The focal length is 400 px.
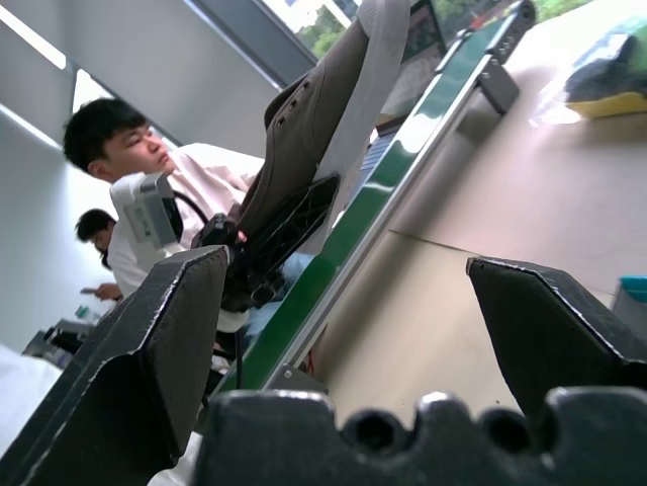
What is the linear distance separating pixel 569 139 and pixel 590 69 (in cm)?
6.8

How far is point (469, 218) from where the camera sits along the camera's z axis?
442 millimetres

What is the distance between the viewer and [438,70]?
22.71 inches

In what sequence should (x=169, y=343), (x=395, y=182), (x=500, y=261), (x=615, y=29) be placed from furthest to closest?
(x=395, y=182) → (x=615, y=29) → (x=500, y=261) → (x=169, y=343)

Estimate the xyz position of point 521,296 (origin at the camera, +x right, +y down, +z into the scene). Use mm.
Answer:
(40, 11, 80)

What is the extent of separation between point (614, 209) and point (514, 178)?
124 mm

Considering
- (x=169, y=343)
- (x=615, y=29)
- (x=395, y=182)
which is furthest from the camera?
(x=395, y=182)

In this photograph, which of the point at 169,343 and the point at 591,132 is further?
the point at 591,132

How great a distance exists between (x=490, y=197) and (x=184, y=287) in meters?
0.426

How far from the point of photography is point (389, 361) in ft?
1.269

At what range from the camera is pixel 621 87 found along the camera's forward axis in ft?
1.141

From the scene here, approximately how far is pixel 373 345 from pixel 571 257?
0.203 meters

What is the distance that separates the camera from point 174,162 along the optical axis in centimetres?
101.0

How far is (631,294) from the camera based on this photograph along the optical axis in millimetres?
205

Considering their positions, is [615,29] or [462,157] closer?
[615,29]

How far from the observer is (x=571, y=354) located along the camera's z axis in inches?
2.61

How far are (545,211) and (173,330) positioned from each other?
0.383 meters

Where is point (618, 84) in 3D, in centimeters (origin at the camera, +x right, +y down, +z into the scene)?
(25.9, -13.7, 34.9)

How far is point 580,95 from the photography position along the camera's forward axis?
1.232 feet

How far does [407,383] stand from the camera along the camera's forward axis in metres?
0.350

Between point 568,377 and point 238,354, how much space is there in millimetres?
391

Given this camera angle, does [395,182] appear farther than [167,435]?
Yes

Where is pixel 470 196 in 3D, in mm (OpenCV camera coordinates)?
(172, -52, 464)
